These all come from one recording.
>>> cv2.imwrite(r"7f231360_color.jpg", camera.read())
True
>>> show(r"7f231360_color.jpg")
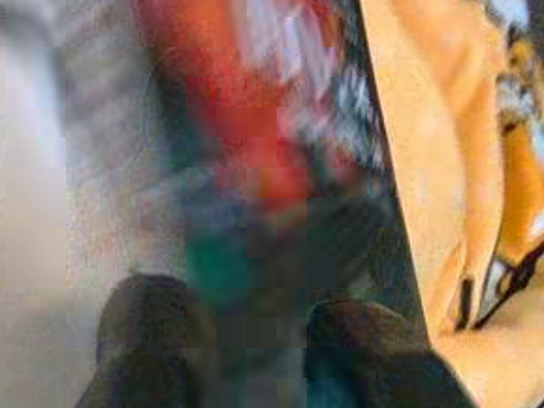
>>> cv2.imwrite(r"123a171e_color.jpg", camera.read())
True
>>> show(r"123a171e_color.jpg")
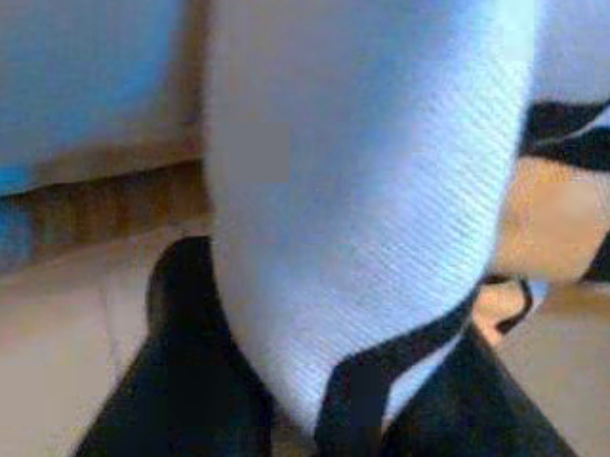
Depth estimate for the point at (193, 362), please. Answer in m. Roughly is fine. From where the picture was taken, the point at (193, 362) is about 0.07 m away.
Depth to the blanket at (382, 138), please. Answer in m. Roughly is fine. As far as I can tell, the blanket at (382, 138) is 0.06 m from the camera.
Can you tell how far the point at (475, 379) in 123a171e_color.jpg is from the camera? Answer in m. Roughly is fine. The distance between the camera and the point at (475, 379) in 123a171e_color.jpg comes out to 0.07 m.
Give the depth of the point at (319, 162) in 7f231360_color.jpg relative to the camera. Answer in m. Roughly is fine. The distance from the camera to the point at (319, 162) in 7f231360_color.jpg is 0.19 m.
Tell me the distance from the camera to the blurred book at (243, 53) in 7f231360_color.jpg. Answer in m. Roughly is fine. The range from the camera to the blurred book at (243, 53) in 7f231360_color.jpg is 0.17 m.
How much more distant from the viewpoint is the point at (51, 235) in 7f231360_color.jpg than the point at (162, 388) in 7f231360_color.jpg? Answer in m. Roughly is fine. The range offset of the point at (51, 235) in 7f231360_color.jpg beyond the point at (162, 388) in 7f231360_color.jpg is 0.05 m.
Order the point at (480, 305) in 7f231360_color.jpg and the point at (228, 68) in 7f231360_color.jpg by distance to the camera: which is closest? Between the point at (228, 68) in 7f231360_color.jpg and the point at (480, 305) in 7f231360_color.jpg, the nearer to the camera turns out to be the point at (228, 68) in 7f231360_color.jpg.
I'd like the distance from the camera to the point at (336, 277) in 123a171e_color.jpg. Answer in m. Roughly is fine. The distance from the camera to the point at (336, 277) in 123a171e_color.jpg is 0.06 m.
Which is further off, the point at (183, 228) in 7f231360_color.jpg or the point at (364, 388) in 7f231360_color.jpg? Of the point at (183, 228) in 7f231360_color.jpg and the point at (364, 388) in 7f231360_color.jpg, the one with the larger depth is the point at (183, 228) in 7f231360_color.jpg.
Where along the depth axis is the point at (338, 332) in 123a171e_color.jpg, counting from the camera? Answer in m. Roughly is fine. The point at (338, 332) in 123a171e_color.jpg lies at roughly 0.06 m from the camera.
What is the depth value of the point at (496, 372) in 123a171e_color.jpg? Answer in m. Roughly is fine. The distance between the lens and the point at (496, 372) in 123a171e_color.jpg is 0.07 m.
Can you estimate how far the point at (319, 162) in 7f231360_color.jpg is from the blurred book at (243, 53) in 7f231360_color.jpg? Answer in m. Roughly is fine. The real-world distance between the blurred book at (243, 53) in 7f231360_color.jpg and the point at (319, 162) in 7f231360_color.jpg is approximately 0.03 m.
